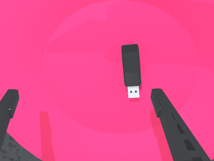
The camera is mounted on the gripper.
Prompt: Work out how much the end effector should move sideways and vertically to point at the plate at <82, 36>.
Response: left 0.002m; up 0.015m

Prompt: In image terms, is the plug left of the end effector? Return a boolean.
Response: false

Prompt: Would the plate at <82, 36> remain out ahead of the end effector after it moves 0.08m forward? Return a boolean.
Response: false

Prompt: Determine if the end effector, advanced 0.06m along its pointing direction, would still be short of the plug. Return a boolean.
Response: false

